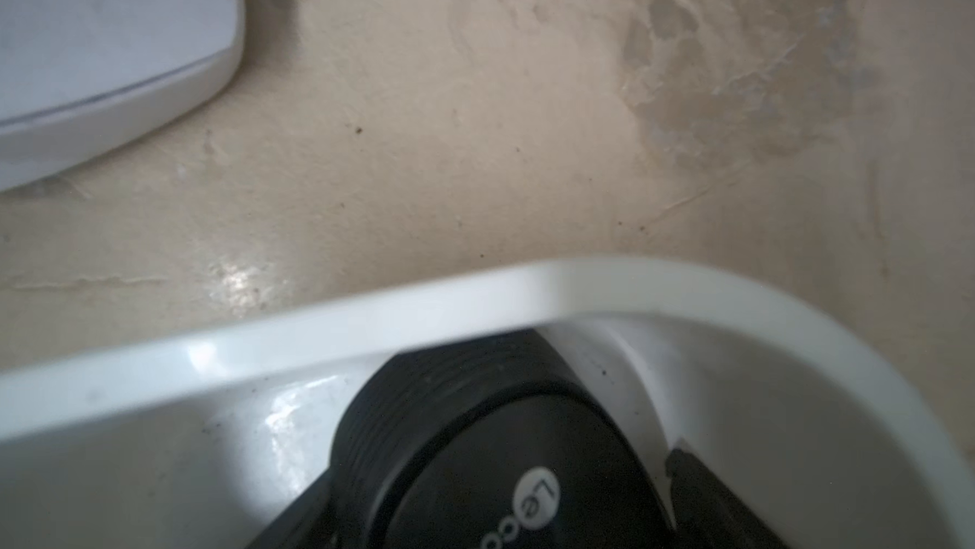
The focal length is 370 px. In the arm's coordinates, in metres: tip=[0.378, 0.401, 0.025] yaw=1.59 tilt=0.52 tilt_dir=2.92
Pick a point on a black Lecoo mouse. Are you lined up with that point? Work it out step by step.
Black Lecoo mouse: pixel (499, 482)
Spot straight below the gripper: (519, 478)
Gap right in the image ≈ -0.008 m
Gap up in the image ≈ 0.015 m
Image right, in the arm's axes = (cos(yaw), sin(yaw)) = (cos(1.59), sin(1.59)) = (-0.019, 1.000)
Image up, in the arm's axes = (-sin(yaw), cos(yaw)) = (-1.000, -0.019)
Move = gap right * image right + gap up * image up = -0.008 * (-0.019, 1.000) + 0.015 * (-1.000, -0.019) = (-0.015, -0.008) m
Target = tip + move = (0.378, 0.401) + (-0.015, -0.008) = (0.363, 0.393) m
Length of the move = sqrt((-0.015)^2 + (-0.008)^2) = 0.017 m
Lined up (within 0.02 m)? 0.017 < 0.02, so yes
